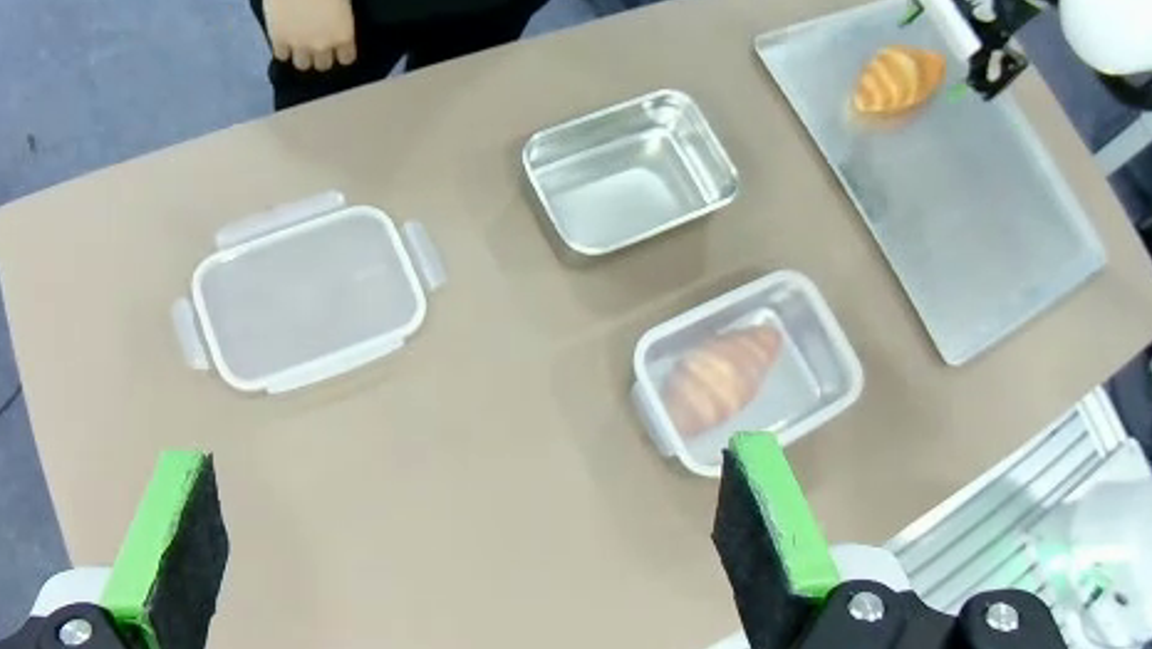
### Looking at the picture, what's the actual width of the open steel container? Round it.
about 18 centimeters

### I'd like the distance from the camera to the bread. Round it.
about 89 centimeters

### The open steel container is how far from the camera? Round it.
about 86 centimeters

